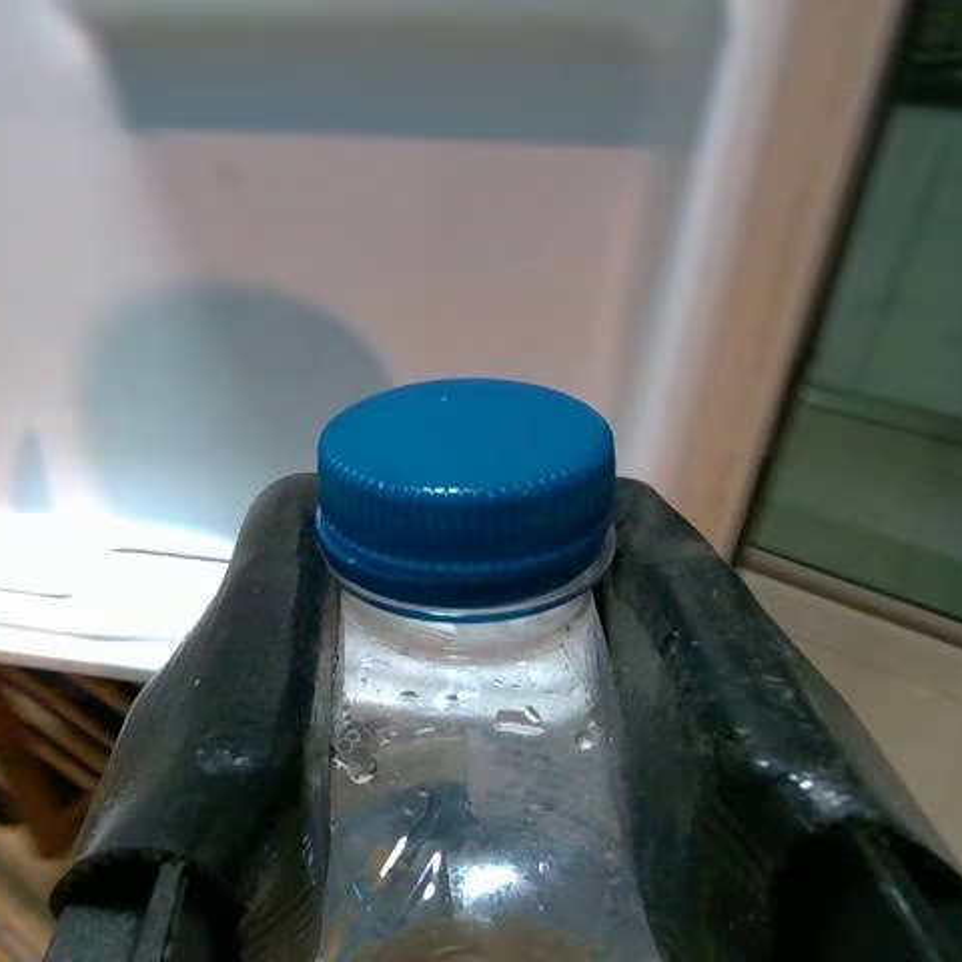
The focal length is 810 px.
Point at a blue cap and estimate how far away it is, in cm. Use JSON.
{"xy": [465, 492], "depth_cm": 6.7}
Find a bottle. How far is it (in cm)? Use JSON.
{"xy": [475, 846], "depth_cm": 7.7}
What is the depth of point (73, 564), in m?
0.311
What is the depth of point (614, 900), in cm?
7.6
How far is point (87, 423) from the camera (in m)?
0.319
